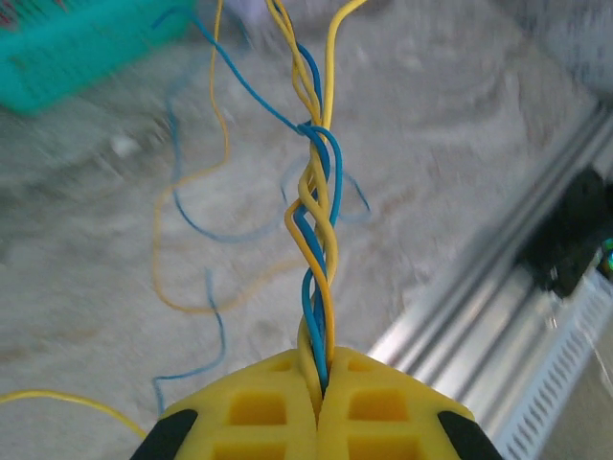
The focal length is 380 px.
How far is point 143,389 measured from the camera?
0.915 feet

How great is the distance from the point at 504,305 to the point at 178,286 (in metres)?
0.320

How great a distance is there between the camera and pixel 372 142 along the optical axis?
42.1 cm

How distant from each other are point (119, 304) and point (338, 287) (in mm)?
185

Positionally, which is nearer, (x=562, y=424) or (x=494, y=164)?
(x=562, y=424)

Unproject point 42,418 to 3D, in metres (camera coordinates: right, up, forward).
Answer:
(-0.186, -0.130, 0.257)

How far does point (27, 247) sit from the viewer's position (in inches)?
11.56

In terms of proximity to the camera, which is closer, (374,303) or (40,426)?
(40,426)

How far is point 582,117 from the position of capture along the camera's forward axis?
0.540 m

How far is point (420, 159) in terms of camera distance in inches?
16.92

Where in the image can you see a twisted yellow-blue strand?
(316, 249)

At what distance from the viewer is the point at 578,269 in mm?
418

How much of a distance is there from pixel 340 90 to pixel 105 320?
337 mm

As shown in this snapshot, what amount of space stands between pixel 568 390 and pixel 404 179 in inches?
10.47

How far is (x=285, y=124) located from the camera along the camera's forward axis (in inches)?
15.72

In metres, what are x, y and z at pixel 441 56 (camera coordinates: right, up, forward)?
(0.177, 0.237, 0.507)

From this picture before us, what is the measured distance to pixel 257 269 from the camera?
33.5cm
